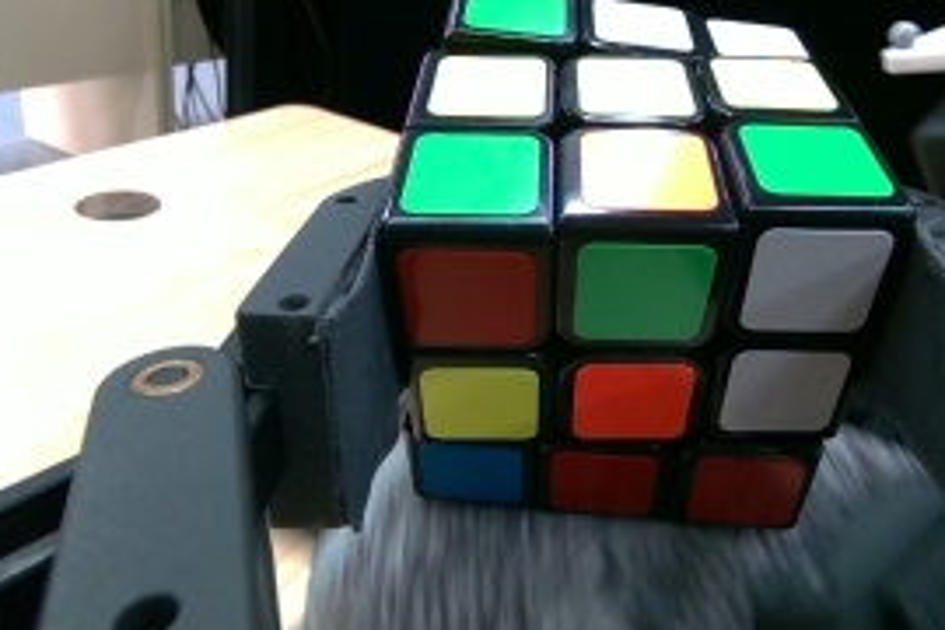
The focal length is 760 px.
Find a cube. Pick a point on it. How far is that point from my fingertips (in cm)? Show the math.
Where the fingertips would meet: at (616, 234), depth ≈ 11.2 cm
Cube: at (631, 264), depth ≈ 8.6 cm
Forward = object depth - fingertip depth = 8.6 - 11.2 = -2.6 cm
Right of the fingertips ≈ -0.1 cm
Down from the fingertips ≈ 0.3 cm
Straight-line distance = √(forward² + right² + down²) = √((-2.6)² + (-0.1)² + 0.3²) = 2.6 cm
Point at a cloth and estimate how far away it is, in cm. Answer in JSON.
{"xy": [631, 572], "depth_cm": 12.1}
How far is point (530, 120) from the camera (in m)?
0.097
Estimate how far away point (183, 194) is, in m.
0.503
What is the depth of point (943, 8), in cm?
106.2
